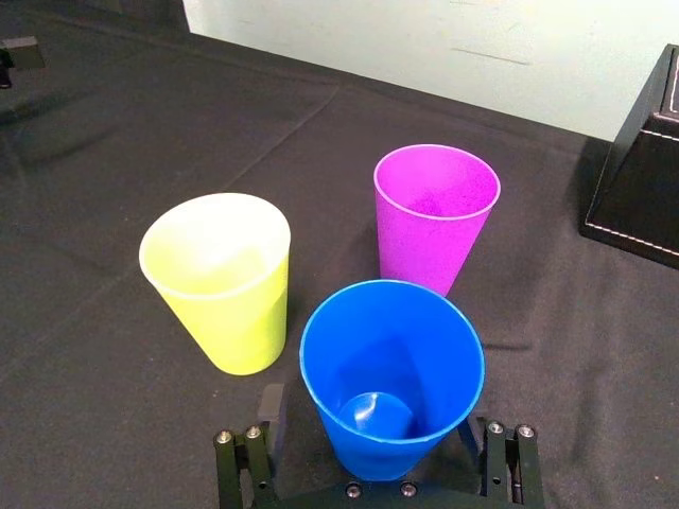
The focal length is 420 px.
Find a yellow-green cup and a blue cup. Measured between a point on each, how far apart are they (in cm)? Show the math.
Yellow-green cup: at (213, 255), depth: about 21.3 cm
Blue cup: at (393, 365), depth: about 20.0 cm
Difference in the image plane: about 10.4 cm
Depth difference = 21.3 - 20.0 = 1.3 cm
Straight-line distance = sqrt(difference in the image plane^2 + depth difference^2) = sqrt(10.4^2 + 1.3^2) = 10.5 cm
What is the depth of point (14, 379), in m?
0.224
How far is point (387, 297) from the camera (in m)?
0.172
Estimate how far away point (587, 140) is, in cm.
39.0
